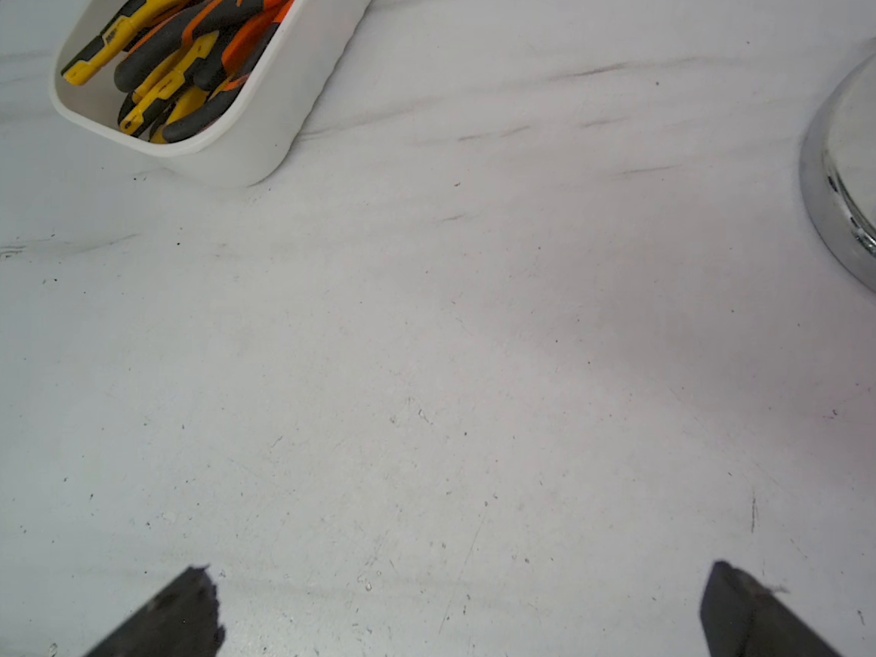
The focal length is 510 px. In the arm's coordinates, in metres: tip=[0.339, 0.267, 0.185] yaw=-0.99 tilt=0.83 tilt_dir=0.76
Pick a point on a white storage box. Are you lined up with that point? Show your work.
White storage box: at (235, 152)
Where the gripper would land if it went straight down: (532, 544)
Offset right in the picture ≈ -0.168 m
Offset up in the picture ≈ 0.203 m
Picture right, in the arm's axes = (cos(yaw), sin(yaw)) = (cos(-0.99), sin(-0.99)) = (0.549, -0.836)
Picture up, in the arm's axes = (-sin(yaw), cos(yaw)) = (0.836, 0.549)
Move = offset right · picture right + offset up · picture up = -0.168 · (0.549, -0.836) + 0.203 · (0.836, 0.549) = (0.077, 0.252) m
New position = tip + move = (0.339, 0.267) + (0.077, 0.252) = (0.416, 0.519) m
Distance to move = √(0.077² + 0.252²) = 0.264 m
Lined up (within 0.02 m)? 0.264 ≥ 0.02, so no
